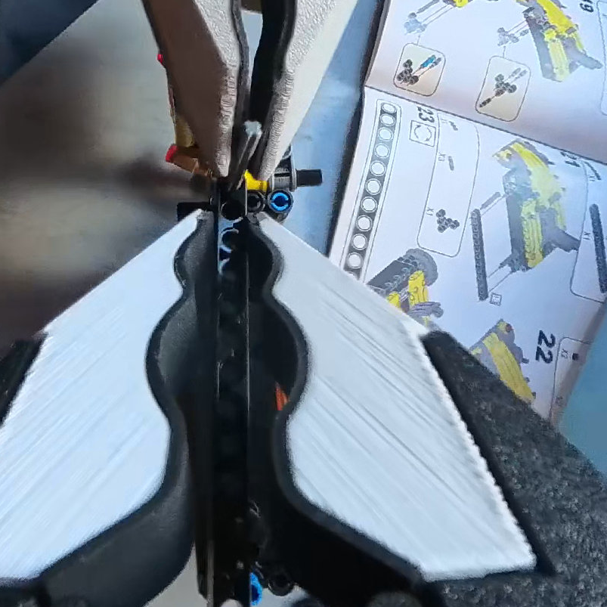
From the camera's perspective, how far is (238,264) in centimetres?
13.4

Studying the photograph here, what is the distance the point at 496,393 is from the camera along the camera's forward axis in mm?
91

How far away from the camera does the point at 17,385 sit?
0.272 feet

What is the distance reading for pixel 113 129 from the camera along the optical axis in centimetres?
24.2

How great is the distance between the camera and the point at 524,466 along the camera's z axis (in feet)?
0.262

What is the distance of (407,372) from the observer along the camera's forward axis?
0.303 ft
